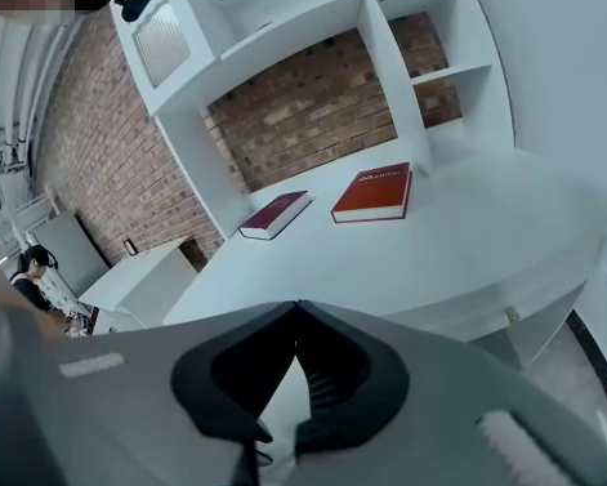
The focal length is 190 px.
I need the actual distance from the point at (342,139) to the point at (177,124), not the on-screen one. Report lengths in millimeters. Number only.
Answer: 629
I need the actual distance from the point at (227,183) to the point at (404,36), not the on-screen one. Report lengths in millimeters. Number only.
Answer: 900
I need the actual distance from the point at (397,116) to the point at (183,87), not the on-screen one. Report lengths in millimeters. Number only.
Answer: 662
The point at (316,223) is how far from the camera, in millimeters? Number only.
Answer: 524
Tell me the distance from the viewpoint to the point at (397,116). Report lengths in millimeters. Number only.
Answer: 504
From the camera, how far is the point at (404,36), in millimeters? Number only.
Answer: 407
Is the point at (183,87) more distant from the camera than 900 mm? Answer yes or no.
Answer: no
